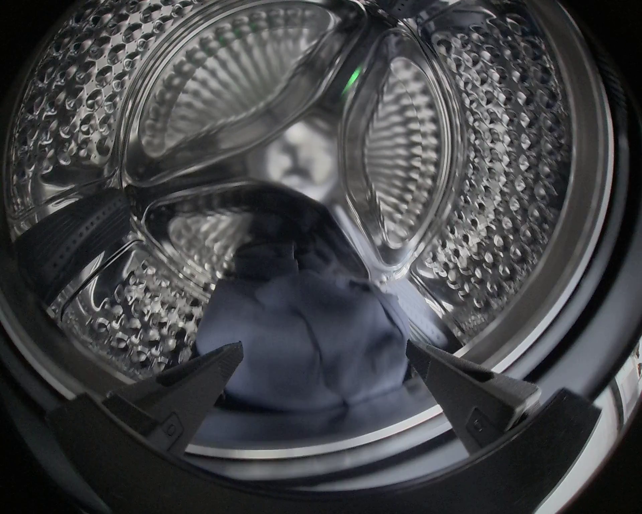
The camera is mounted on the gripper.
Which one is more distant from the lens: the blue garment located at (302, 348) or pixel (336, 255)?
pixel (336, 255)
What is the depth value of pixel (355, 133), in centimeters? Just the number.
16.7
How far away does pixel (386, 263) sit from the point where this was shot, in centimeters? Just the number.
29.6
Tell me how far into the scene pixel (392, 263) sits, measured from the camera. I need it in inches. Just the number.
11.9
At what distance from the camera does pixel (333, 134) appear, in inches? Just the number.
6.4
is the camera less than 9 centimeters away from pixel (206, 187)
No
